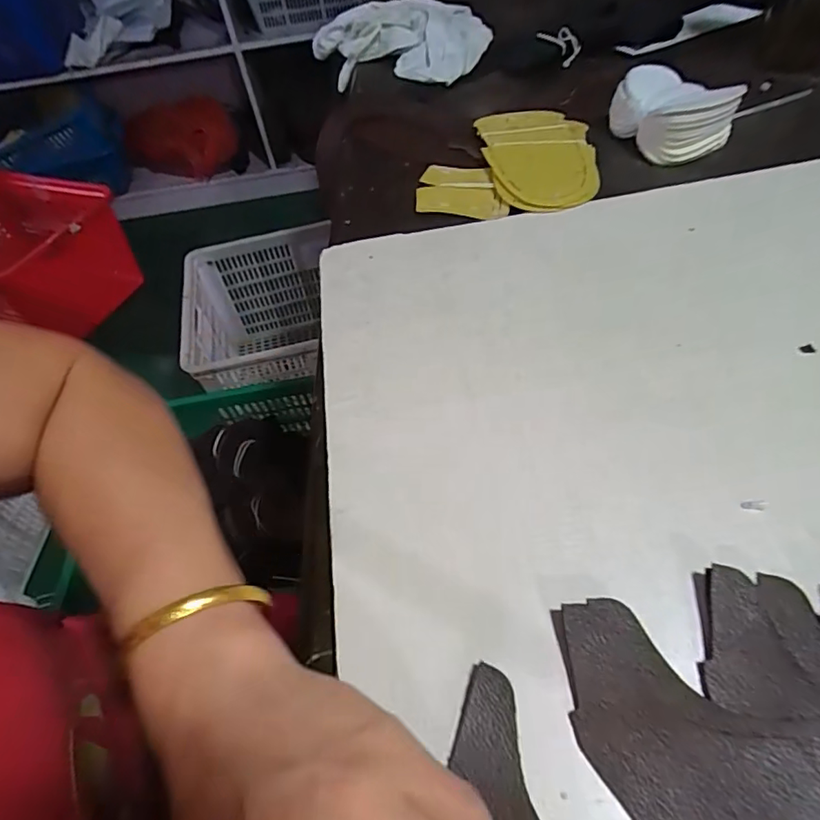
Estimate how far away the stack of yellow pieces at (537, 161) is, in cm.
48.9
